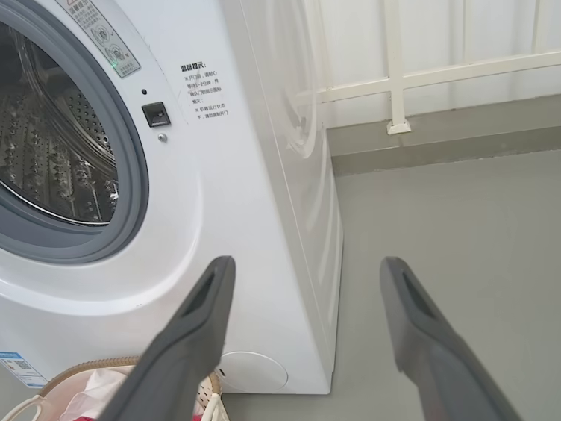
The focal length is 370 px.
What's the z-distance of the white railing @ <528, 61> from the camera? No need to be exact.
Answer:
approximately 106 centimeters
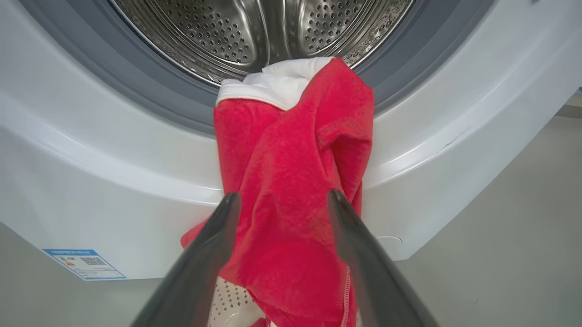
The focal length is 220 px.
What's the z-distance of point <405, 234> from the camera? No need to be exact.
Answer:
approximately 32 centimeters
